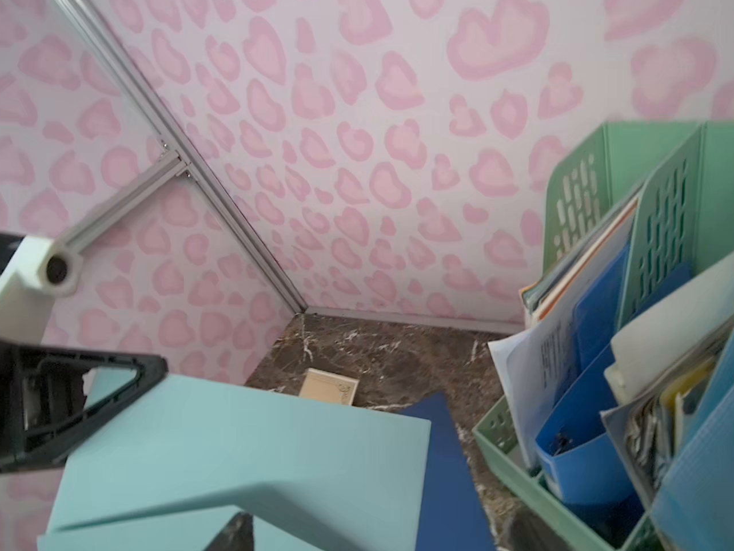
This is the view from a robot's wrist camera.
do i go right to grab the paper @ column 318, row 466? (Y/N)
N
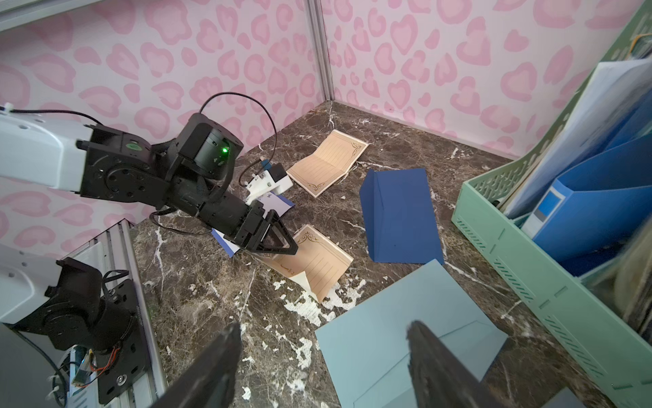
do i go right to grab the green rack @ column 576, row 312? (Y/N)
Y
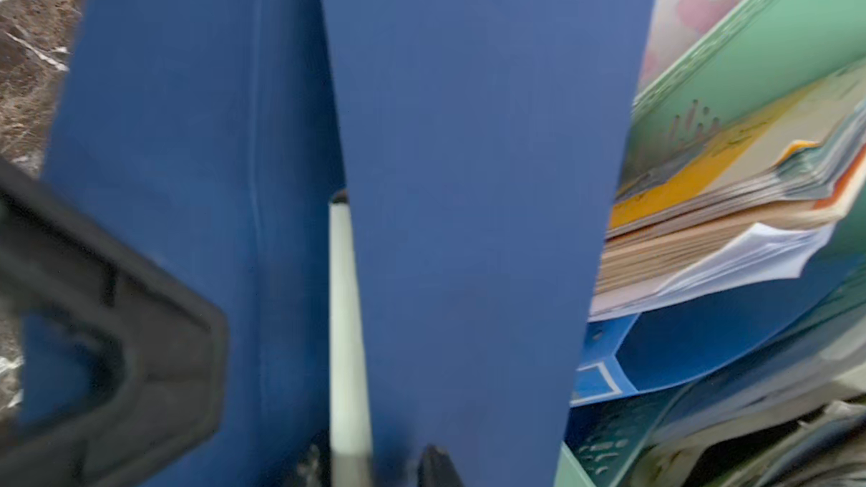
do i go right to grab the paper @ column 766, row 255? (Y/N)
Y
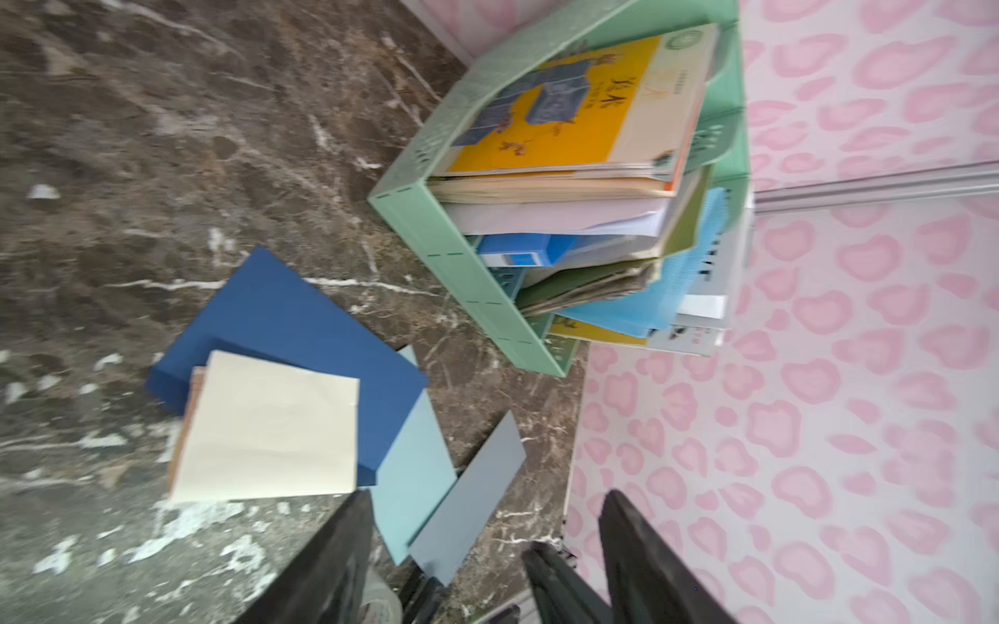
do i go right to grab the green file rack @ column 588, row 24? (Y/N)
Y
